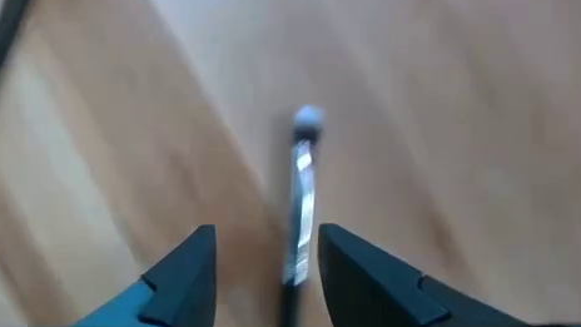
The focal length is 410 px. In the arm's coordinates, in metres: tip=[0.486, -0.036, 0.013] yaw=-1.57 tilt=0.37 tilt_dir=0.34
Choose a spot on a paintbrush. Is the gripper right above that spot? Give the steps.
Paintbrush: pixel (297, 214)
Spot straight below the gripper: (276, 228)
Error right in the image ≈ 0.006 m
Error up in the image ≈ 0.004 m
Image right, in the arm's axes = (cos(yaw), sin(yaw)) = (cos(-1.57), sin(-1.57)) = (0.001, -1.000)
Image up, in the arm's axes = (-sin(yaw), cos(yaw)) = (1.000, 0.001)
Move = error right × image right + error up × image up = 0.006 × (0.001, -1.000) + 0.004 × (1.000, 0.001) = (0.004, -0.006) m
Goal = tip + move = (0.486, -0.036) + (0.004, -0.006) = (0.490, -0.042) m
Distance to move = √(0.004² + (-0.006)²) = 0.007 m
Lined up (within 0.02 m)? 0.007 < 0.02, so yes
